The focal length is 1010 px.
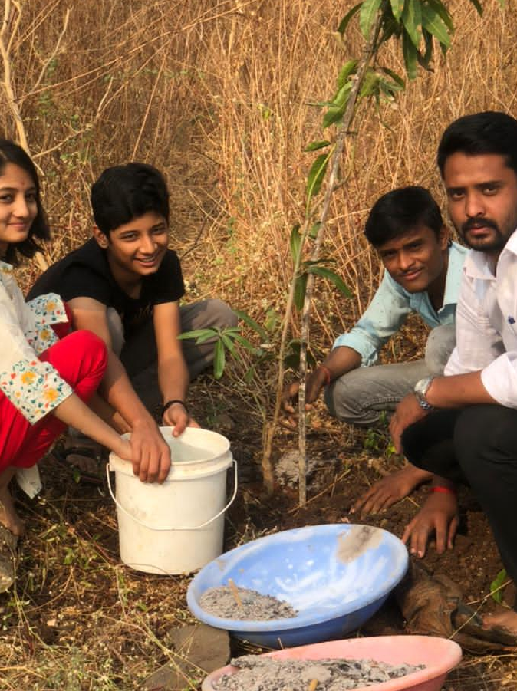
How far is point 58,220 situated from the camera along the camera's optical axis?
501 centimetres

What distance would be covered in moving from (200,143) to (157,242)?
313cm

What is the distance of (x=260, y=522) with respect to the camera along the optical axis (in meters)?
3.25

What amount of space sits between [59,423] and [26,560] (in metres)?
0.44

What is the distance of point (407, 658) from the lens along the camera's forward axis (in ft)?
7.41

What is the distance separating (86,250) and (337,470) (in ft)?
3.76

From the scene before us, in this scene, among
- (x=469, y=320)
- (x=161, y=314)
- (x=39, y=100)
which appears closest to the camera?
(x=469, y=320)

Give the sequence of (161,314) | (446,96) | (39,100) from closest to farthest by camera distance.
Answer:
(161,314)
(446,96)
(39,100)

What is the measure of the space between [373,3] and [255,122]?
73.6 inches

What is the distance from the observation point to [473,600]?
9.11 feet

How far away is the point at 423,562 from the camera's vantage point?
115 inches

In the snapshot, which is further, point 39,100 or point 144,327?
point 39,100

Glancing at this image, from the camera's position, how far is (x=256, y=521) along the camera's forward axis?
128 inches

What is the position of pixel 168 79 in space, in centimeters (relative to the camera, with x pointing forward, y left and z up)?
(590, 52, 153)

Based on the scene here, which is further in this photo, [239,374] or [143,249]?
[239,374]

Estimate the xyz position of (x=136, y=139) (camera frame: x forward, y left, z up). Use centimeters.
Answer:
(598, 71, 120)

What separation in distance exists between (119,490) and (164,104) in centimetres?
346

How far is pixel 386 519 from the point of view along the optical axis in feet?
10.3

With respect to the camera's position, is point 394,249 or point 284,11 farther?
point 284,11

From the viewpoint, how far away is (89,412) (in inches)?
109

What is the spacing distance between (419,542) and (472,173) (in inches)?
42.9

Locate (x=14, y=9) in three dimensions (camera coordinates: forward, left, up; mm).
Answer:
(4973, 1181, 1623)

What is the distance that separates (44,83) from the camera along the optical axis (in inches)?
212
